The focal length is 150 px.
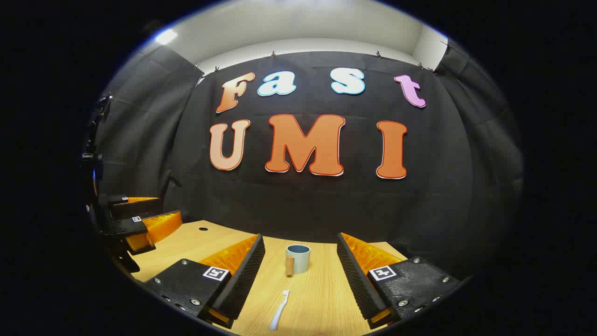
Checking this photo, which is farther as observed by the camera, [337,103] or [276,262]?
[337,103]

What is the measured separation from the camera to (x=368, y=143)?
0.608m

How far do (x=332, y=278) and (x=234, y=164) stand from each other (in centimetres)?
70.3

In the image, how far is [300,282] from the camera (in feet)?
1.038

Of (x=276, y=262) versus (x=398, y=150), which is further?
(x=398, y=150)

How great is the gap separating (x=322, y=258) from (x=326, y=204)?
0.275 metres

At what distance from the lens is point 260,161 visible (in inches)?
27.16

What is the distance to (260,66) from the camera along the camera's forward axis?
2.322 ft

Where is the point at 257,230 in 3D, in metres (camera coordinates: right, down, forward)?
(-0.223, 0.351, 0.723)

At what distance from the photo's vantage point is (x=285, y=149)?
667 mm

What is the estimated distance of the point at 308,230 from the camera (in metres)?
0.673

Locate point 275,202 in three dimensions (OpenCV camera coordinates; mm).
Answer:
(-115, 163, 695)

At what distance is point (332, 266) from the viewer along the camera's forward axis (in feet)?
1.345

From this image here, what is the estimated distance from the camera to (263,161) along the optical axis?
2.256 ft

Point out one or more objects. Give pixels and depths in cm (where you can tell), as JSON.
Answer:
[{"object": "cup", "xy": [298, 257], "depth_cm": 37.2}, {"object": "toothbrush", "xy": [275, 318]}]

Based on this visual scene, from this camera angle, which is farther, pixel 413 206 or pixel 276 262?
pixel 413 206

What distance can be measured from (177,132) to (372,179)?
3.586ft

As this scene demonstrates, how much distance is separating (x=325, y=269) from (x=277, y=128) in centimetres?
68.3
